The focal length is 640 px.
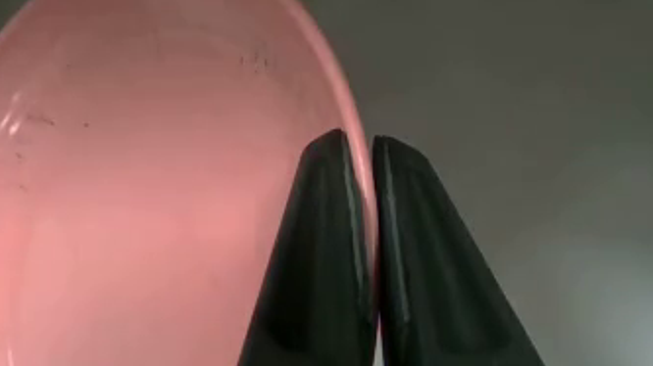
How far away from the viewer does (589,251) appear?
273mm

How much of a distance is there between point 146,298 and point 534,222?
0.183 m

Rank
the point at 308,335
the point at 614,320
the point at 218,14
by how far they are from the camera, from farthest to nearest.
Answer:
the point at 614,320 → the point at 218,14 → the point at 308,335

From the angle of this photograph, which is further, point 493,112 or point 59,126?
point 493,112

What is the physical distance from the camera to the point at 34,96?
0.589ft

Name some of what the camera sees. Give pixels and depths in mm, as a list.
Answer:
- plate [100, 214]: 173 mm

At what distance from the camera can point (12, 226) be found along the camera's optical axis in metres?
0.184

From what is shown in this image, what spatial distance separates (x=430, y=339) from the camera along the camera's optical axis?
0.274 feet

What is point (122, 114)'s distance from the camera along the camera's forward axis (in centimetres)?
16.9

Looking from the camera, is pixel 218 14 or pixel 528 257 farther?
pixel 528 257

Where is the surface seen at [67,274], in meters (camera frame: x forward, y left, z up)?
(0.176, 0.071, -0.026)

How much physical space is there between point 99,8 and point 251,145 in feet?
0.194

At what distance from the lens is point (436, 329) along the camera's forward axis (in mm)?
85

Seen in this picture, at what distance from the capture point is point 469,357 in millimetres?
81

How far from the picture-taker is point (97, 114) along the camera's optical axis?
172mm

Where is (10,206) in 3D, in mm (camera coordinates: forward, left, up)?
(184, 91, -7)

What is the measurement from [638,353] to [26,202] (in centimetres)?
22.1

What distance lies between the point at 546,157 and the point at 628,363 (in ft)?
0.332
